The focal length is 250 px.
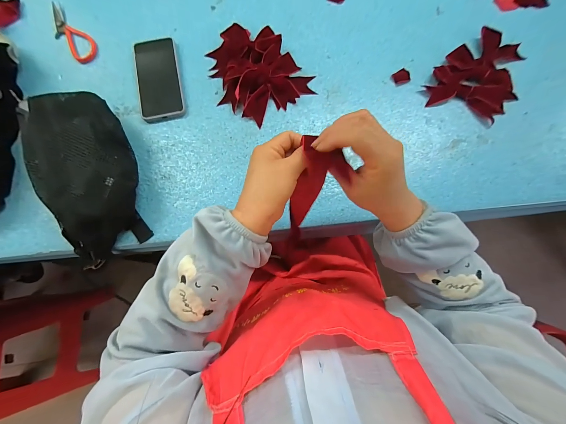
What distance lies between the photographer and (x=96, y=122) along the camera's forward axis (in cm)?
35.7

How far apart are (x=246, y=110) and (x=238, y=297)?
1.040ft

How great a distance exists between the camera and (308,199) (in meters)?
0.32

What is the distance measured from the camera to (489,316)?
0.882ft

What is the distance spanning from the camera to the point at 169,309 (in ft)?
0.87

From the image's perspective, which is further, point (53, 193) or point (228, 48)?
point (228, 48)

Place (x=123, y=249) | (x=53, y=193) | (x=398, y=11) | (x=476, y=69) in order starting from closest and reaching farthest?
(x=53, y=193)
(x=123, y=249)
(x=476, y=69)
(x=398, y=11)

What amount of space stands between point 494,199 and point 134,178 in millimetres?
577

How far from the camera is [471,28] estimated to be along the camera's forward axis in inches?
19.06

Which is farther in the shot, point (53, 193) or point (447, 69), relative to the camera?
point (447, 69)

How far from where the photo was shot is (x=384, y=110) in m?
0.45

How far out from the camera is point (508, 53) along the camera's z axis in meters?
0.48

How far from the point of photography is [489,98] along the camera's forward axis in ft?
1.46

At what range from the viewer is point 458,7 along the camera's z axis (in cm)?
50.1

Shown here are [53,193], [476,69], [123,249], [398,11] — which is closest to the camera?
[53,193]

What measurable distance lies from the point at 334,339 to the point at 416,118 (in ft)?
1.32

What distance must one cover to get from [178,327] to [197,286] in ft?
0.17

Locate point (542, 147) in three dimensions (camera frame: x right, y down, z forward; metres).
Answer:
(0.455, -0.113, 0.435)

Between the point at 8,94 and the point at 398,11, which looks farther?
the point at 398,11

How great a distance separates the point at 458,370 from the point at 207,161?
0.42 metres

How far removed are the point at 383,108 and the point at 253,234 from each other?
358mm

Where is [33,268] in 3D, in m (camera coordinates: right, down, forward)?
(-0.914, 0.206, 0.908)

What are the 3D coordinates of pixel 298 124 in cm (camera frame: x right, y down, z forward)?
(2.7, -15.8, 44.4)
